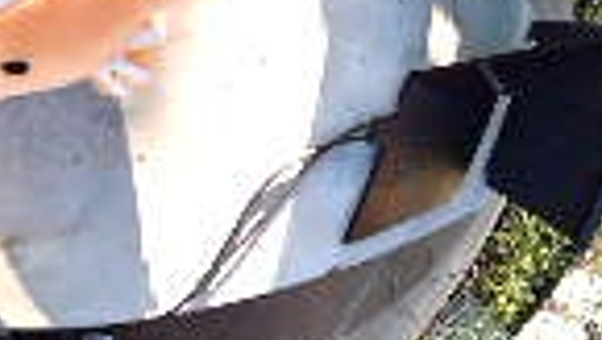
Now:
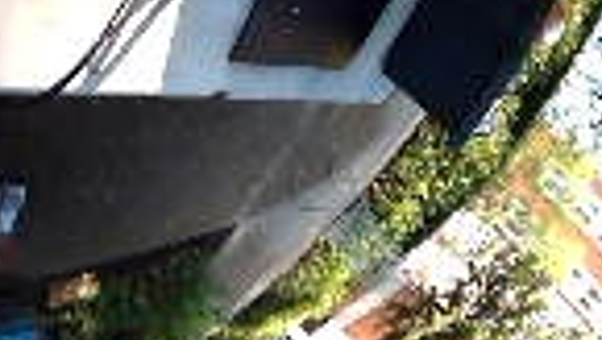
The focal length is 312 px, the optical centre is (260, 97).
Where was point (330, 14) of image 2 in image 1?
[432, 156]
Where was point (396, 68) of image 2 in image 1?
[497, 174]
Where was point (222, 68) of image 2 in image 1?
[334, 250]
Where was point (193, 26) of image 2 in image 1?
[304, 223]
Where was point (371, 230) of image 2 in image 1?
[477, 317]
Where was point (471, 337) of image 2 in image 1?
out of view
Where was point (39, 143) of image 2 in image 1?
hidden
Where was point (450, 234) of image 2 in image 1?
[561, 299]
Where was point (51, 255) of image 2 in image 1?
out of view
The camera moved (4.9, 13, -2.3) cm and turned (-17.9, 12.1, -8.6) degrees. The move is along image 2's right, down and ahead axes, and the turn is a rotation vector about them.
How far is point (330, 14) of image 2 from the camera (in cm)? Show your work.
Match in image 1: (432, 156)
Lens distortion: too large to triangulate
Estimated depth: about 53.3 cm
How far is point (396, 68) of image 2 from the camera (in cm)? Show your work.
Match in image 1: (497, 174)
Lens distortion: too large to triangulate
Estimated depth: about 78.1 cm
